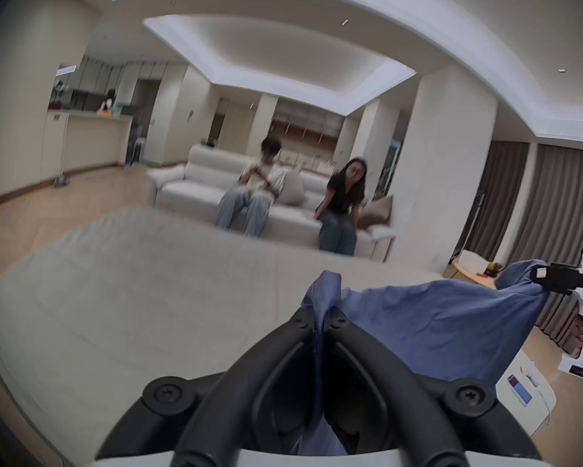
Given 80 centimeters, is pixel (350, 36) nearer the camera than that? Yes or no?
No.
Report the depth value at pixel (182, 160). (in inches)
198.3 inches.
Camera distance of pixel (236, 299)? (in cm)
63.6 centimeters.
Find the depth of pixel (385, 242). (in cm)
203.5 centimeters.
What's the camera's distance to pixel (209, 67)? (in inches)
154.7 inches.
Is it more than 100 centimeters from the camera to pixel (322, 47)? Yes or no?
Yes.
